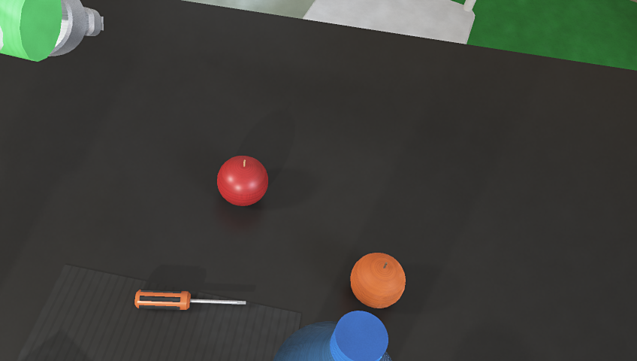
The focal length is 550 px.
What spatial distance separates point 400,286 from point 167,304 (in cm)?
26.1

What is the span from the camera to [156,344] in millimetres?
595

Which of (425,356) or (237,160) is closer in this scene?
(425,356)

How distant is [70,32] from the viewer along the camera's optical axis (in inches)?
20.13

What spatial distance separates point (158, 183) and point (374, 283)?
313 mm

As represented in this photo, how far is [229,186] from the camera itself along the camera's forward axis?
2.248 feet

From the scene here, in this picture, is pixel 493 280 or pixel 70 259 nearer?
pixel 70 259

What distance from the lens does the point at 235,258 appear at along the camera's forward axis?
0.677 metres

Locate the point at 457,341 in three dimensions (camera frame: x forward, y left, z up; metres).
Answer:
(0.656, -0.165, -0.191)

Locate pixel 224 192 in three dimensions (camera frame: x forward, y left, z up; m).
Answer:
(0.693, 0.118, -0.015)

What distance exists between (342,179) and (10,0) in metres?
0.478

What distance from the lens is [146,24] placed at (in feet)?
3.027

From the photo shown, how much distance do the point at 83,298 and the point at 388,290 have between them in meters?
0.340

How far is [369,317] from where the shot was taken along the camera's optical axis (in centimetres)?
31.2

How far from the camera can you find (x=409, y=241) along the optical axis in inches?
28.91

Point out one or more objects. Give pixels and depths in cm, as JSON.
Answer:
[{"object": "screwdriver", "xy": [171, 299], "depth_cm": 60.6}]

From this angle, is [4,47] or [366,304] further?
[366,304]

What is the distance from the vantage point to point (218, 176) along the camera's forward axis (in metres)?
0.698
